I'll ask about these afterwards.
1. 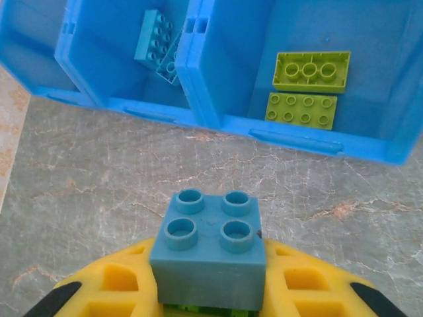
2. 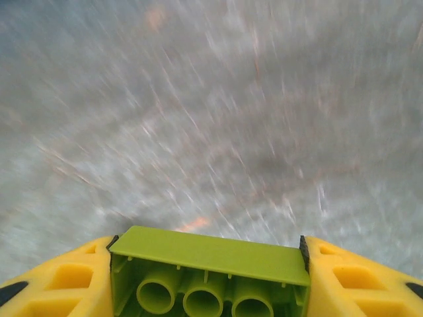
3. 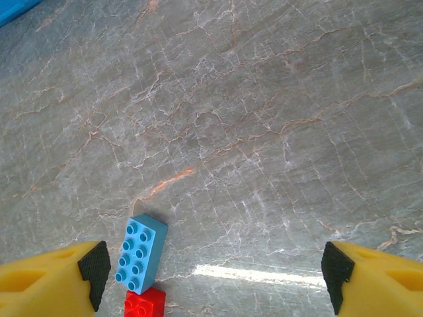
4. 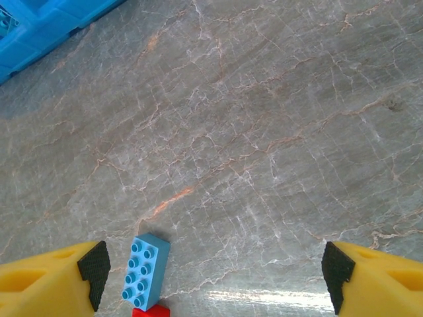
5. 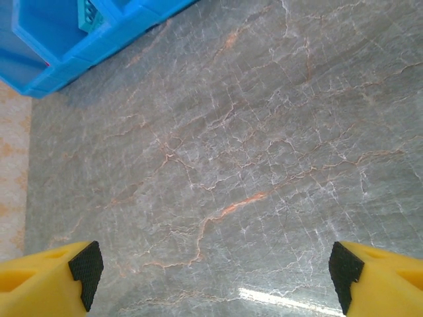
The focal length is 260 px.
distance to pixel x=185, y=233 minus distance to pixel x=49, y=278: 8.9 in.
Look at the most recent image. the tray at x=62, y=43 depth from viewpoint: 15.6 in.
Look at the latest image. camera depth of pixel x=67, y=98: 19.3 in.
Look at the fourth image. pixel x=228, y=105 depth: 9.3 in.
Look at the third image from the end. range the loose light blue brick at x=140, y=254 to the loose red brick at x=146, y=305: 1.8 in.
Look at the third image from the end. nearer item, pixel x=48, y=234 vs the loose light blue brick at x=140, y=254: The loose light blue brick at x=140, y=254.
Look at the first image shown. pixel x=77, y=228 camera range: 15.2 in.
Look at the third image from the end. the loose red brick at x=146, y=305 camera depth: 9.0 in.
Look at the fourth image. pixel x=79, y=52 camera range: 13.5 in.
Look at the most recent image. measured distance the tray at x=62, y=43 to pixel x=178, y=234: 13.4 in.
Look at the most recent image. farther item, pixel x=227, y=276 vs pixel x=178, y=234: Pixel x=178, y=234.
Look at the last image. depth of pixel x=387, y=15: 7.6 in.
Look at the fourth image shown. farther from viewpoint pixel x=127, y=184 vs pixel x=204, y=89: Pixel x=127, y=184.
